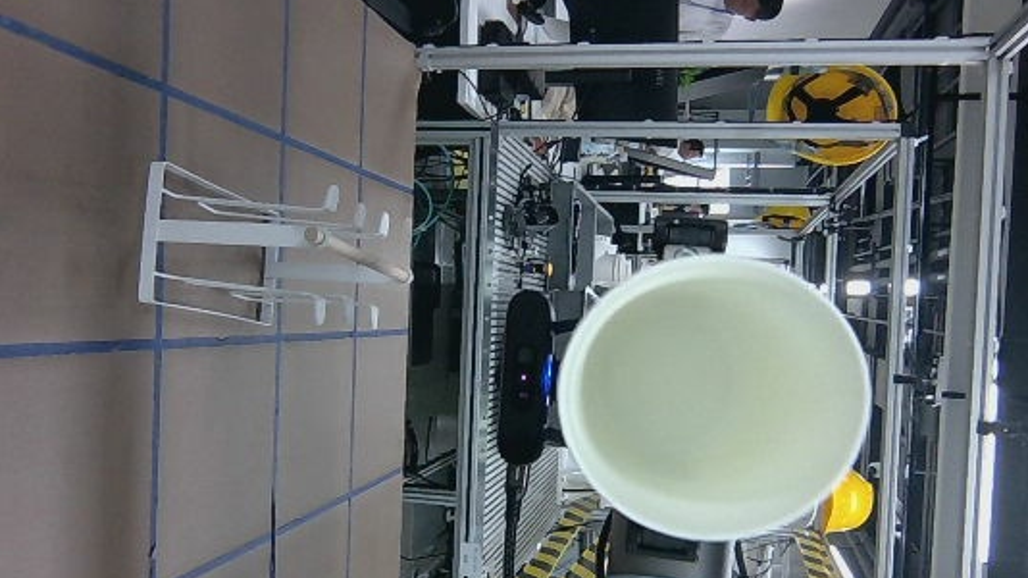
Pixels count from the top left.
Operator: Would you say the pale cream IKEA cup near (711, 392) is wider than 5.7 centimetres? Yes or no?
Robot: Yes
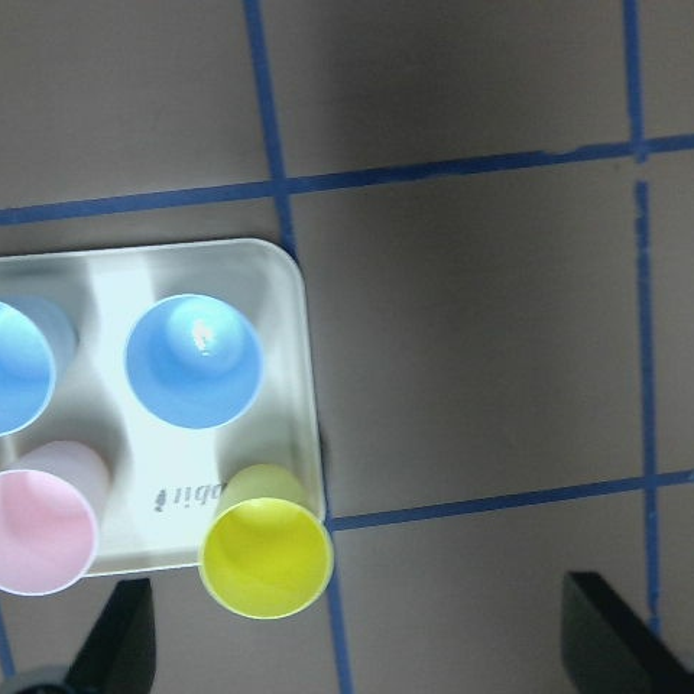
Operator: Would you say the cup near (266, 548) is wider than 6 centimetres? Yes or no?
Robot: Yes
